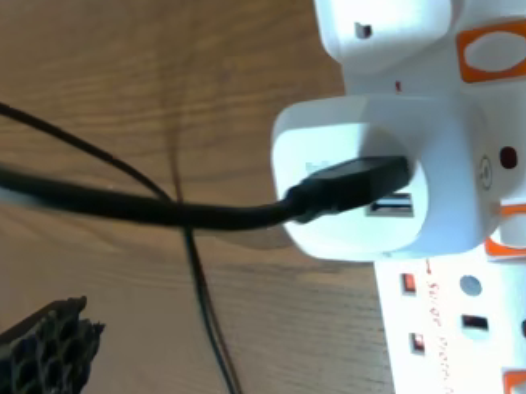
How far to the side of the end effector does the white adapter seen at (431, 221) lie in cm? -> Something like 3.1 centimeters to the right.
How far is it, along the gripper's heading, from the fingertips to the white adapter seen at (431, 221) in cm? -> 4.3 centimeters forward.
